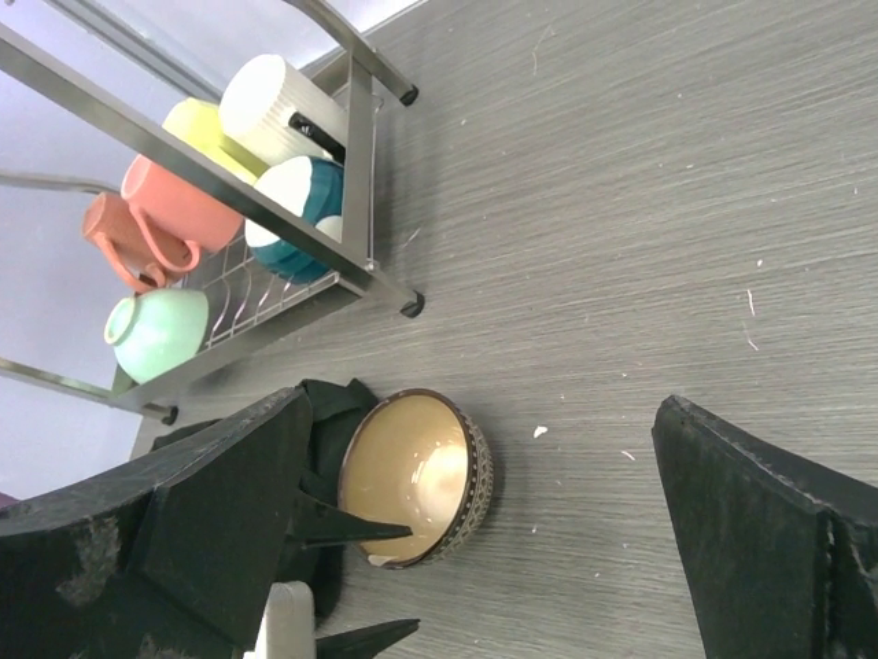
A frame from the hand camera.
Prompt: Which side edge of the image, left or right, would the mug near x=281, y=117 reach first if pushed sideways along the shortest route out?
Response: left

Prompt: After exchanging the two side halves of this picture, would the left half contain the mug?
Response: no

